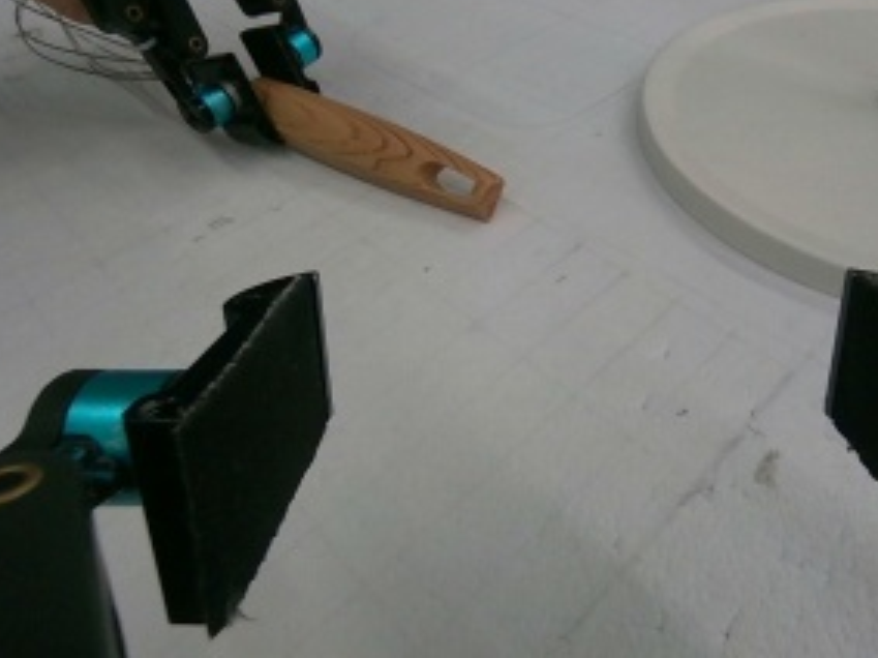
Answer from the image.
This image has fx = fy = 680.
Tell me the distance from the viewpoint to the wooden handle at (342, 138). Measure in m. around 0.252 m
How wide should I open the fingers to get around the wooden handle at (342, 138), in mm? around 23 mm
